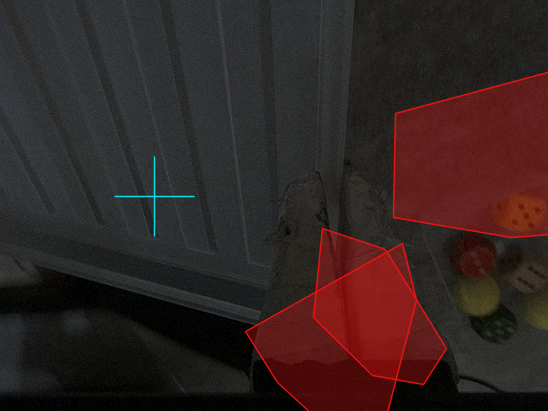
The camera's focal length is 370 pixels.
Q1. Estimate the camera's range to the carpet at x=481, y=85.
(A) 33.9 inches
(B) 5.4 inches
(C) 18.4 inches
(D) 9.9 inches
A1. C

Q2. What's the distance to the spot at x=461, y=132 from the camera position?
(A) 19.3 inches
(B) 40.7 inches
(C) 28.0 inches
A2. A

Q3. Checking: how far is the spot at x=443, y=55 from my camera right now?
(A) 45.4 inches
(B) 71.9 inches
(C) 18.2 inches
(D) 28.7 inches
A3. C

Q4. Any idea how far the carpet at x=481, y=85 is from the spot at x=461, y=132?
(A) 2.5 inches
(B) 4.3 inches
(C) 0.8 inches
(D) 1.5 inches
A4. A

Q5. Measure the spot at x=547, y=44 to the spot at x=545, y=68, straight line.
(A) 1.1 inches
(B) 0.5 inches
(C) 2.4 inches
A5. A

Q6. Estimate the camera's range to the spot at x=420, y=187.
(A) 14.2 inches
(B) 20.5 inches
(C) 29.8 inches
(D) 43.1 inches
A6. B

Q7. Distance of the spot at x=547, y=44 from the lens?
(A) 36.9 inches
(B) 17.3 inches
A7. B

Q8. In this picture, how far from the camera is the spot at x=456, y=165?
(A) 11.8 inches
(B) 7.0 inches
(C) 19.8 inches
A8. C

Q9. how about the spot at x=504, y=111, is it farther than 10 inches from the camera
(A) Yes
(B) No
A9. A

